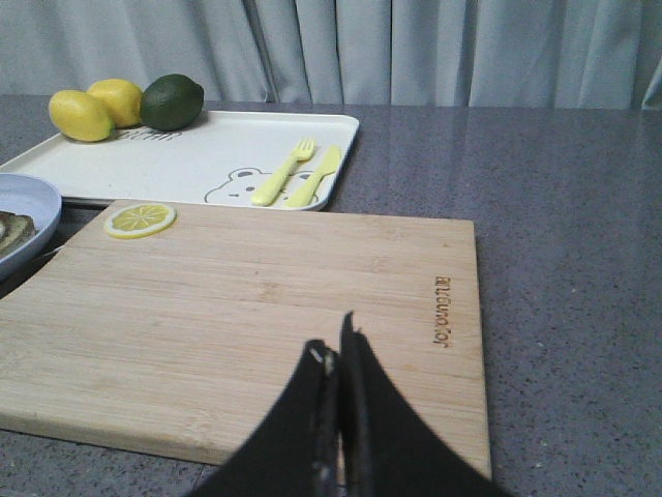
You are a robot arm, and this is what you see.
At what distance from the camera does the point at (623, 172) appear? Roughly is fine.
about 53 centimetres
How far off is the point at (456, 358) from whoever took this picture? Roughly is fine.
about 29 centimetres
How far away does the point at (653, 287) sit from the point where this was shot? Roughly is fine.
about 37 centimetres
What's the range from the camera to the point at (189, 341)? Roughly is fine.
about 32 centimetres
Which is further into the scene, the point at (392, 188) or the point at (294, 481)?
the point at (392, 188)
